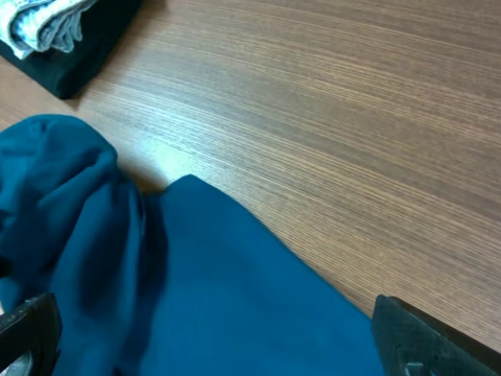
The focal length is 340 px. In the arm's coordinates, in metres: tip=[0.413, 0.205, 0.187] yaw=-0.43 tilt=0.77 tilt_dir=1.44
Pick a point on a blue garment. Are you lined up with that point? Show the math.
Blue garment: pixel (190, 298)
Where the gripper would land if lowered vertically: (290, 299)
Gap right in the image ≈ -0.087 m
Gap up in the image ≈ 0.000 m
Image right, in the arm's axes = (cos(yaw), sin(yaw)) = (cos(-0.43), sin(-0.43)) = (0.909, -0.417)
Image up, in the arm's axes = (-sin(yaw), cos(yaw)) = (0.417, 0.909)
Move = gap right × image right + gap up × image up = -0.087 × (0.909, -0.417) + 0.000 × (0.417, 0.909) = (-0.079, 0.036) m
Target = tip + move = (0.413, 0.205) + (-0.079, 0.036) = (0.334, 0.241) m
Distance to move = √((-0.079)² + 0.036²) = 0.087 m
Lined up (within 0.02 m)? 0.087 ≥ 0.02, so no
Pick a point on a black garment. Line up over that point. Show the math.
Black garment: pixel (63, 71)
Where the gripper would land if lowered vertically: (290, 299)
Gap right in the image ≈ -0.249 m
Gap up in the image ≈ 0.250 m
Image right, in the arm's axes = (cos(yaw), sin(yaw)) = (cos(-0.43), sin(-0.43)) = (0.909, -0.417)
Image up, in the arm's axes = (-sin(yaw), cos(yaw)) = (0.417, 0.909)
Move = gap right × image right + gap up × image up = -0.249 × (0.909, -0.417) + 0.250 × (0.417, 0.909) = (-0.122, 0.331) m
Target = tip + move = (0.413, 0.205) + (-0.122, 0.331) = (0.291, 0.536) m
Distance to move = √((-0.122)² + 0.331²) = 0.353 m
Lined up to begin with (within 0.02 m)? 0.353 ≥ 0.02, so no
